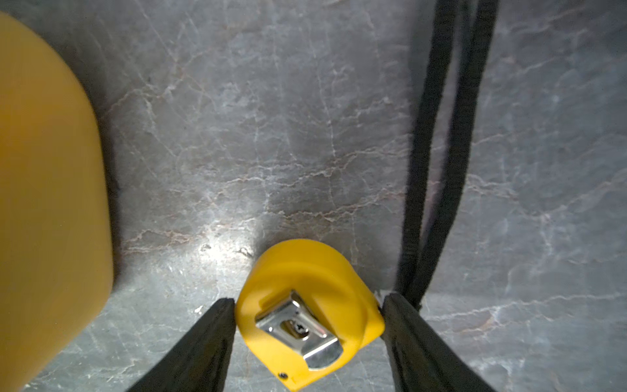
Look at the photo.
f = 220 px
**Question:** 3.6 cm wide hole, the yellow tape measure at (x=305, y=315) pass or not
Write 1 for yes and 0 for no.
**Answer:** 0

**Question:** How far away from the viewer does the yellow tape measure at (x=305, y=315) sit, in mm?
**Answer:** About 80 mm.

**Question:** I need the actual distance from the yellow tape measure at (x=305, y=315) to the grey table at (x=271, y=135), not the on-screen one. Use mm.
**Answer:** About 67 mm.

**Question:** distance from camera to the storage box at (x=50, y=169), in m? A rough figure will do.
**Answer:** About 0.08 m.

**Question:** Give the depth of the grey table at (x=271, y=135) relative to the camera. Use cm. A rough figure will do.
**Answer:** About 9 cm.

